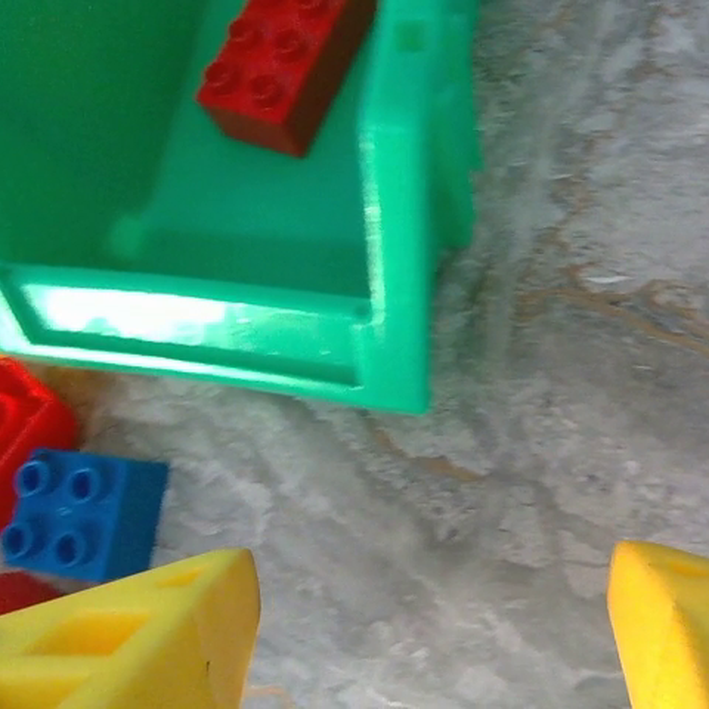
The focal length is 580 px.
Query: Looking down the gripper's axis, how far ahead of the tips is the blue lego?
Result: The blue lego: 51 mm.
Query: Does the blue lego lie on the left-hand or right-hand side of the gripper?
Result: Going by the photo, left.
